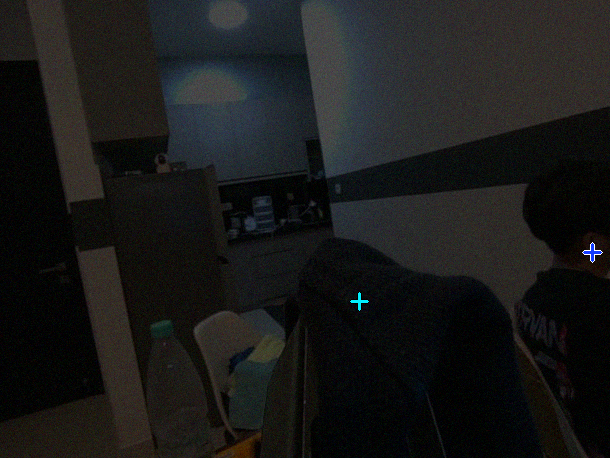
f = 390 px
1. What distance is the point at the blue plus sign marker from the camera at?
82.9 cm
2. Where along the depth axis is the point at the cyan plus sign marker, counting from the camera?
6.9 cm
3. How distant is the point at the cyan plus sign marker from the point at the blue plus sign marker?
97.3 cm
